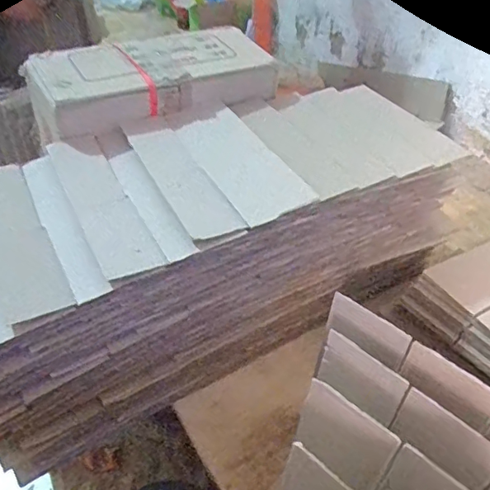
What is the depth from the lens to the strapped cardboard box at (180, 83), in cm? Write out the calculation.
Edge pixels: (33, 106), (274, 57)
Physical span across the line of sight ≈ 29.5 cm
Span in pixels = √((274 − 33)² + (106 − 57)²) = 246 px
Focal length ≈ 510 px
Distance from the camera = focal length × physical span / span in pixels = 510 × 29.5 / 246 = 61.2 cm
